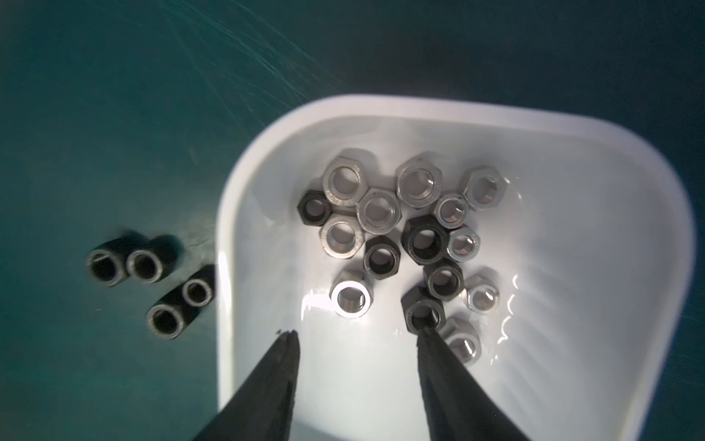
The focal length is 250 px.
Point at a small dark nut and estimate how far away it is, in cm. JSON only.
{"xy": [314, 205], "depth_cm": 14.1}
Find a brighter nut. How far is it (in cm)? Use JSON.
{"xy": [343, 178], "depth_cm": 13.5}
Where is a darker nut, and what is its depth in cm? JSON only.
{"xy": [383, 254], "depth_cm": 14.5}
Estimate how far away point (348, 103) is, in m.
0.088
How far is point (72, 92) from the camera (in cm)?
14.1
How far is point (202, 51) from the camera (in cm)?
13.5
